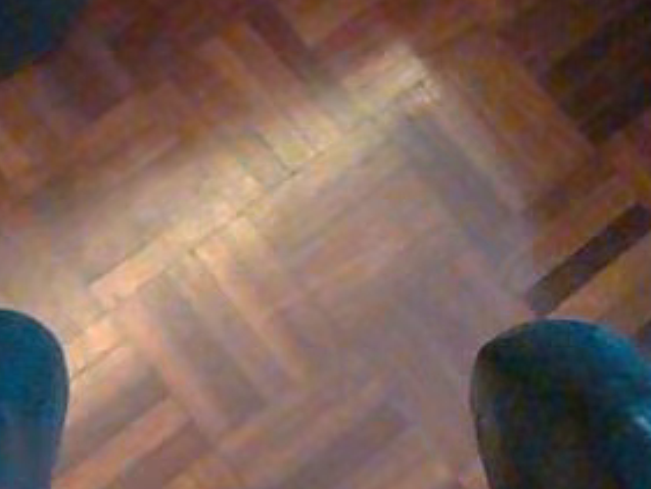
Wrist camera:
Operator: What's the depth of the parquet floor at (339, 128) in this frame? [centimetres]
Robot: ~71.2 centimetres
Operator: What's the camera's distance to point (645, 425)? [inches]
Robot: ~3.0 inches
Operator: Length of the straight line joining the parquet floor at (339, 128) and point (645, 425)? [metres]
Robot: ~0.644 metres
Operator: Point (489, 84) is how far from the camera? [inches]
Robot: ~29.1 inches
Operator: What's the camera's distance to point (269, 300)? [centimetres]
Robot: ~67.1 centimetres
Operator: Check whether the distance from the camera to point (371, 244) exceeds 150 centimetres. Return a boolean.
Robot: false
